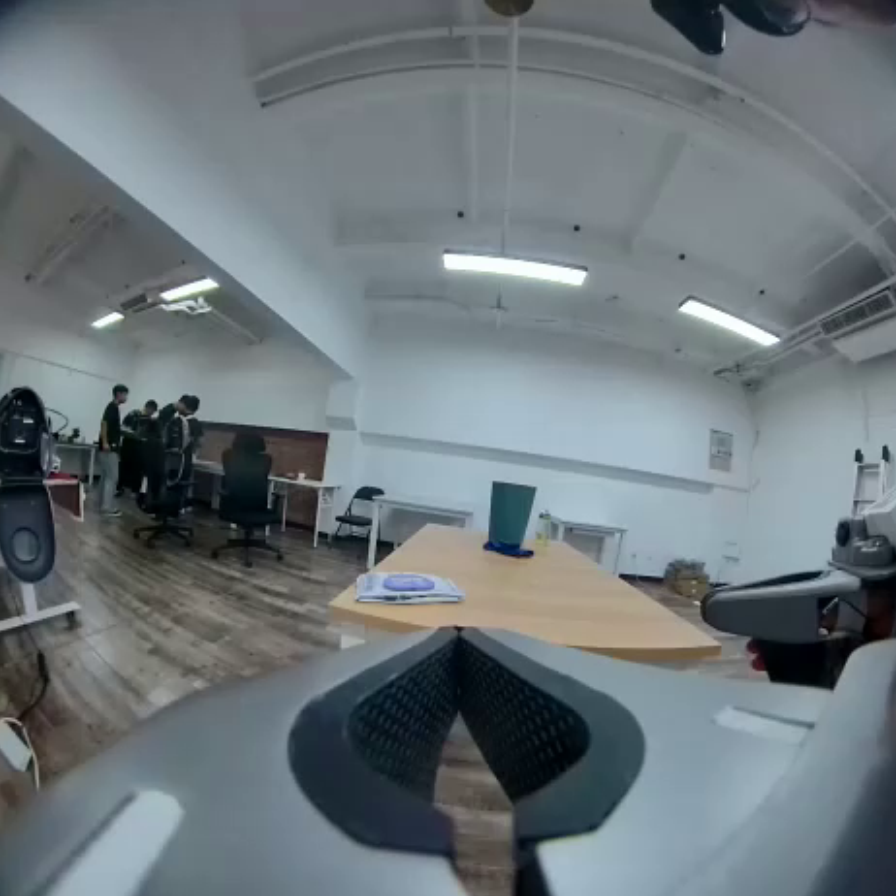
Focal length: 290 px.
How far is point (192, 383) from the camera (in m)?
3.91
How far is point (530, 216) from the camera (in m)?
2.08
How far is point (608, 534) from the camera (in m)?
3.29
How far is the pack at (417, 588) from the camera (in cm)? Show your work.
Actual span ≈ 21.8 cm
Opposite edges: (355, 588), (458, 588)
Span in pixels = 458 - 355 = 103 px
Distance = focal length × actual span / span in pixels = 290 × 21.8 / 103 = 61.4 cm
